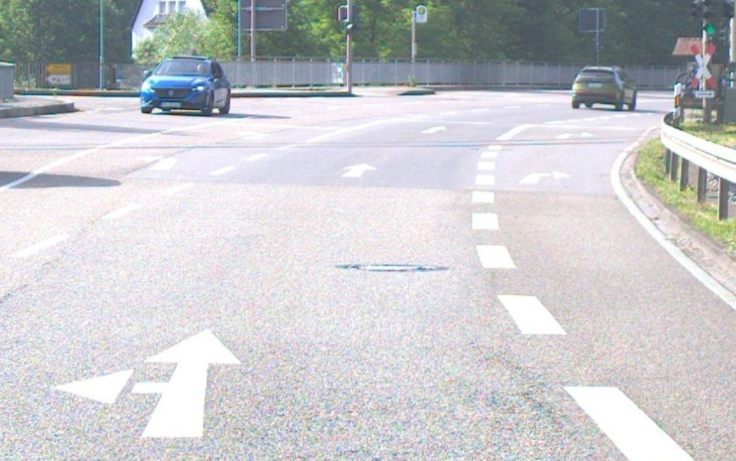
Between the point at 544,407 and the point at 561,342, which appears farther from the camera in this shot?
the point at 561,342

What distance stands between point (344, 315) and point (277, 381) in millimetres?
4200

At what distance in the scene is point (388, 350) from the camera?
1667 cm

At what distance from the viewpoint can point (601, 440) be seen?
12707mm

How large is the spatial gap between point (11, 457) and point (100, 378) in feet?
10.0

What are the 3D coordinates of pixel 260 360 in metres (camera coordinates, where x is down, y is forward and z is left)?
(0.68, 15.98, 0.57)

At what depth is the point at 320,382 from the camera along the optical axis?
14907mm

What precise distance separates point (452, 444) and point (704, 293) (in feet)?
30.4

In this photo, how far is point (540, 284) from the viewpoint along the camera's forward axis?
22258 mm

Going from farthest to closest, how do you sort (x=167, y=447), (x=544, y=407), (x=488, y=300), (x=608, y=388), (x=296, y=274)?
(x=296, y=274) → (x=488, y=300) → (x=608, y=388) → (x=544, y=407) → (x=167, y=447)

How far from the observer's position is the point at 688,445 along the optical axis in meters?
12.8

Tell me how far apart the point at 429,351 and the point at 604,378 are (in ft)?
4.64

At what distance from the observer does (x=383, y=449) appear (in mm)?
12301

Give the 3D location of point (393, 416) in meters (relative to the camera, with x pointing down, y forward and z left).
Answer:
(0.82, 13.52, -0.11)

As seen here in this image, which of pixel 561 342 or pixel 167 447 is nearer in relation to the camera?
pixel 167 447

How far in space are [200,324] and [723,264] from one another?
8380 millimetres

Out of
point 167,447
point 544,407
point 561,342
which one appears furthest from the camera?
point 561,342

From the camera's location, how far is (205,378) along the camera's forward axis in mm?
15043

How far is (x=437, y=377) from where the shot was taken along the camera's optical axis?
1532 cm

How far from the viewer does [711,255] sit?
26.6m

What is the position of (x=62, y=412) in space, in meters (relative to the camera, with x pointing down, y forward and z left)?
(0.80, 13.48, 1.36)

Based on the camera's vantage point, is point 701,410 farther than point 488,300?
No

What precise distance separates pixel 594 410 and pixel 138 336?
409cm
